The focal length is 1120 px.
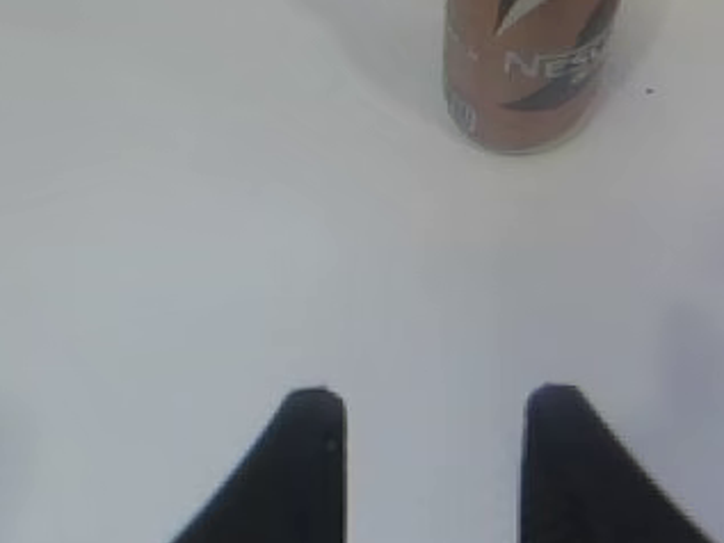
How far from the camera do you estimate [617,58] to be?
1.428 feet

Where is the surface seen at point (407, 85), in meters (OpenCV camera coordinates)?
(0.018, -0.072, 0.433)

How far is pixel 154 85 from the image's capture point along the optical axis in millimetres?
437

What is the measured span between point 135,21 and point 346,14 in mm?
84

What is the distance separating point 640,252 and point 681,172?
0.038 metres

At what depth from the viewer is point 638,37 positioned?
439 millimetres

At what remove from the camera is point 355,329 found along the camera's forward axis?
39.1 centimetres

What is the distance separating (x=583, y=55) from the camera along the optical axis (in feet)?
1.188

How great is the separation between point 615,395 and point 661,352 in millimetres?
23

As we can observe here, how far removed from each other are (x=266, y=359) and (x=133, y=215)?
0.076 meters

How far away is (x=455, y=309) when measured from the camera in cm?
39.2

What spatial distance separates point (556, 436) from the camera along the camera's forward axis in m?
0.106

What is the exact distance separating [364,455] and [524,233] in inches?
3.86

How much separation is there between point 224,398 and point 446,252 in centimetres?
9.2

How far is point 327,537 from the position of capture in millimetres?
105

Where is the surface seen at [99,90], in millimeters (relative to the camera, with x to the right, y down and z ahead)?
(-102, -71, 437)

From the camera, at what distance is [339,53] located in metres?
0.440

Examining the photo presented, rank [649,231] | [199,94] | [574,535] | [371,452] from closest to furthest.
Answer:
[574,535] < [371,452] < [649,231] < [199,94]

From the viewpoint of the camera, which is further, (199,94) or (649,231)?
(199,94)

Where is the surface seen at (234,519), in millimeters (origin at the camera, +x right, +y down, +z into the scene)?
(-10, 20, 92)

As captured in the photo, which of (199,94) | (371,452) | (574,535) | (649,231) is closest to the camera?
(574,535)

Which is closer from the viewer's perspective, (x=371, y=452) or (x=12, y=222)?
(x=371, y=452)

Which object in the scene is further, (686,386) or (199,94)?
(199,94)
